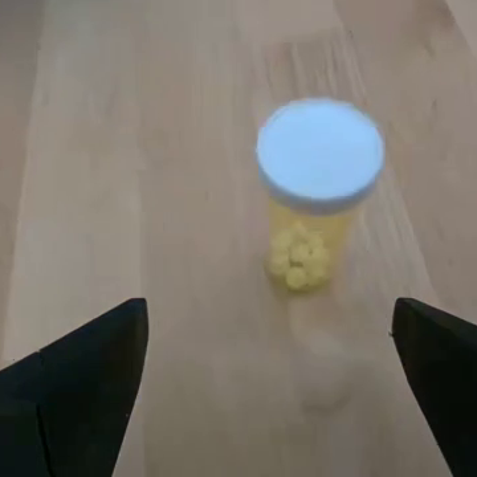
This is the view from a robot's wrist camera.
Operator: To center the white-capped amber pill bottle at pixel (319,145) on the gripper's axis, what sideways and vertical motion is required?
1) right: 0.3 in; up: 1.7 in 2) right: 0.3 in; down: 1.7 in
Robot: 1)
